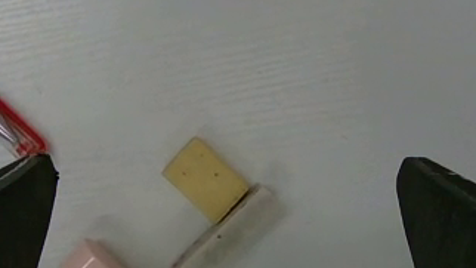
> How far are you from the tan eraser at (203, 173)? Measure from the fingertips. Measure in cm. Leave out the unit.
9.9
